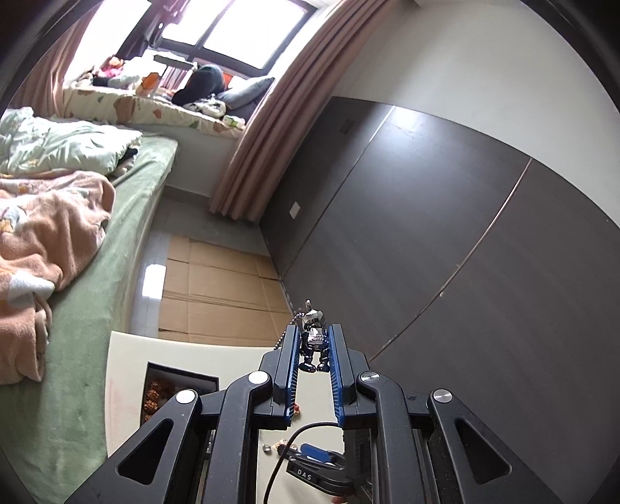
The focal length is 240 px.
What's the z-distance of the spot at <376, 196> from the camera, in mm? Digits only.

957

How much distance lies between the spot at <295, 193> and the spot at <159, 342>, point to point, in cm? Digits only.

134.7

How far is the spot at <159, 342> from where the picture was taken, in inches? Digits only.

12.8

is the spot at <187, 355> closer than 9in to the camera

no

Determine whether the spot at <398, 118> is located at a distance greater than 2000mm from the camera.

no

